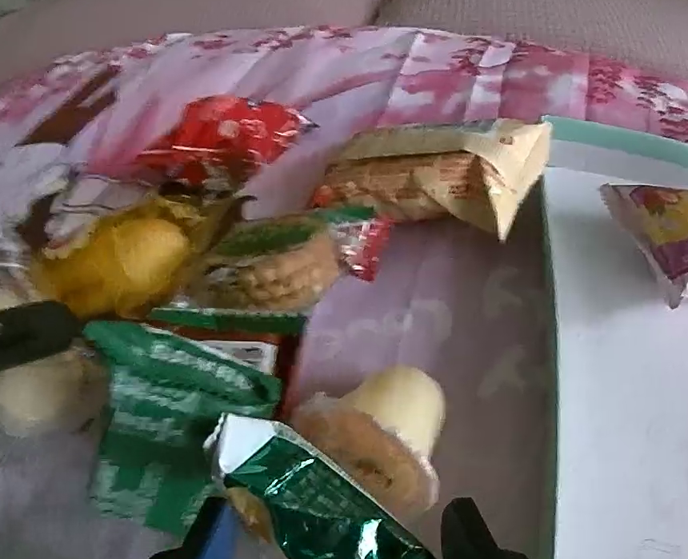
Please compare pixel (x=526, y=275) and pixel (x=331, y=145) and say which is nearer to the camera. Pixel (x=526, y=275).
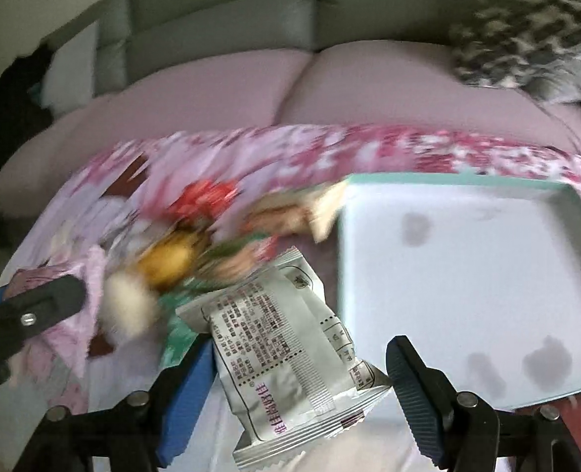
Please compare pixel (x=408, y=360) and pixel (x=117, y=121) and say which is nearer to the camera. Pixel (x=408, y=360).
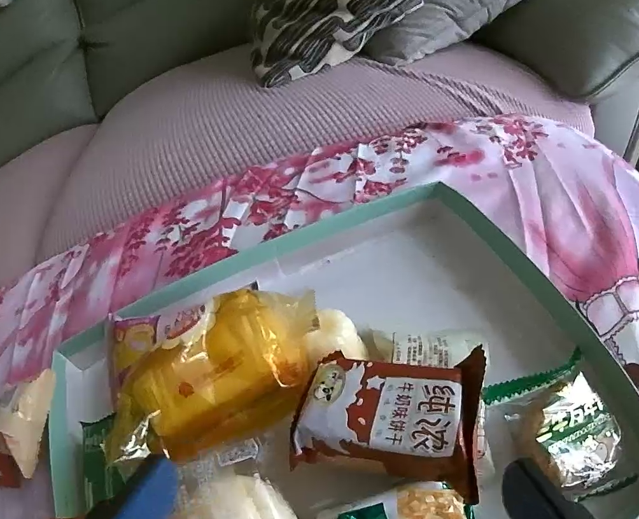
Please compare pixel (x=21, y=306) and pixel (x=62, y=93) and say which is nearer to the camera. Pixel (x=21, y=306).
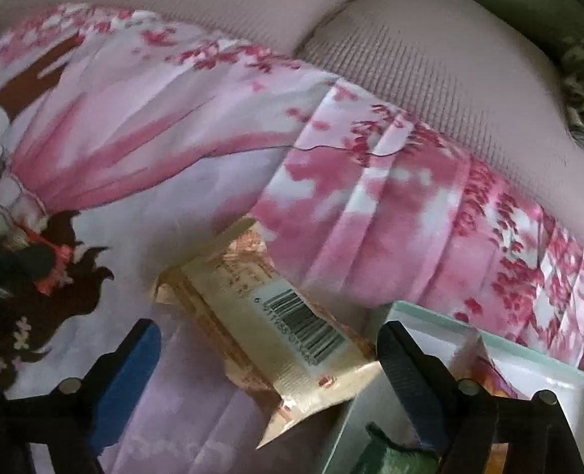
Please compare pixel (x=300, y=395) and pixel (x=515, y=273) and say which is nearer to the camera. Pixel (x=300, y=395).
